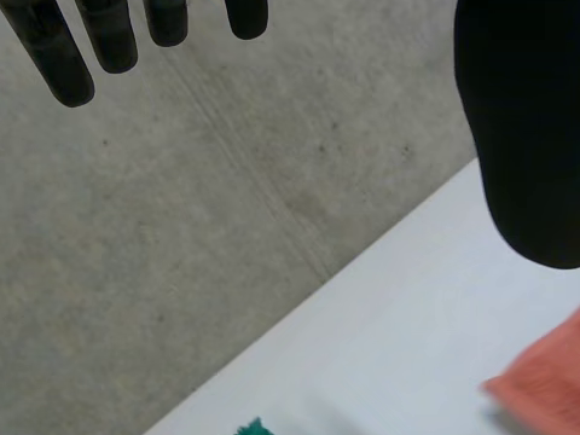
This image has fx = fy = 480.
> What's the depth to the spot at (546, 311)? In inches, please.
13.2 inches.
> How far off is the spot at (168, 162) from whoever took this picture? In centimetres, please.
Maybe 59.2 centimetres.
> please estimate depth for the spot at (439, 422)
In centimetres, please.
30.5 centimetres or so.
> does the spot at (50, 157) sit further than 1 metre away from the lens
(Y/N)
N
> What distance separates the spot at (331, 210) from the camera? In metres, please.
Somewhere near 0.667 metres.
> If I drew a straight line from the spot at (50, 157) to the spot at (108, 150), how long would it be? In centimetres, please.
It's about 6.7 centimetres.
